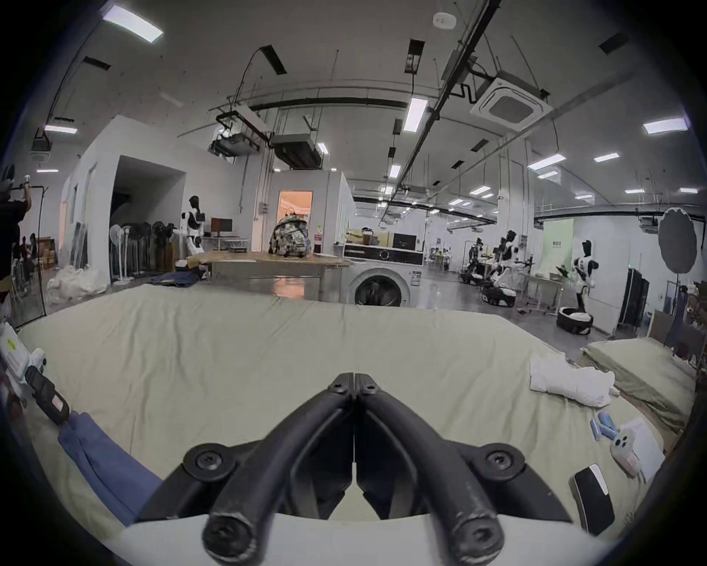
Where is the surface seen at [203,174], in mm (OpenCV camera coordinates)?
(-3888, -2819, 4058)

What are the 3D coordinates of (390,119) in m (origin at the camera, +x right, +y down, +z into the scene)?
(1.255, -5.455, 5.569)

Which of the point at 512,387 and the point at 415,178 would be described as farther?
the point at 415,178

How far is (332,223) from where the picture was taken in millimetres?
6341

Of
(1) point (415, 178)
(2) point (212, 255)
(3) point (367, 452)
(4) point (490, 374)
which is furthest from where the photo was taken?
(1) point (415, 178)

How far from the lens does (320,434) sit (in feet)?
0.23

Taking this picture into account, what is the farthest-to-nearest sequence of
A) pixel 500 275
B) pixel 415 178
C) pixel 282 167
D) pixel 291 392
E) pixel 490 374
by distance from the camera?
1. pixel 415 178
2. pixel 282 167
3. pixel 500 275
4. pixel 490 374
5. pixel 291 392

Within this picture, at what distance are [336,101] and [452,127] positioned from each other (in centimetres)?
443.3

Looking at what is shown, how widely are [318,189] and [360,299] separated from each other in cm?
561.0

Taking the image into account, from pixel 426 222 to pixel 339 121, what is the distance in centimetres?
484.3

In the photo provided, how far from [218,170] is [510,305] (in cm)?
795.0

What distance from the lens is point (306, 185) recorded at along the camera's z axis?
6140 mm

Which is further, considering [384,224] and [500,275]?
[384,224]

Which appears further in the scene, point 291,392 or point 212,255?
point 212,255

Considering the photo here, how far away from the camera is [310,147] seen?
473.1 cm

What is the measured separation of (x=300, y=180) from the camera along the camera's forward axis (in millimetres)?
6119

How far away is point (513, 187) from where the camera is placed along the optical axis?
4890mm

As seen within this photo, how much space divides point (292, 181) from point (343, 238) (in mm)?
2742

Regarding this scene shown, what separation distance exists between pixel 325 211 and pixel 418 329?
612.7 centimetres

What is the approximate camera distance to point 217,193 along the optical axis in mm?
4737

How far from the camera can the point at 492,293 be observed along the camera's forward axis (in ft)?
11.76

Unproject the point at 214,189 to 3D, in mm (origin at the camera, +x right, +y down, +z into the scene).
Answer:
(-3849, -2581, 4592)

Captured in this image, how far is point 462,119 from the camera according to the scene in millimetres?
4527
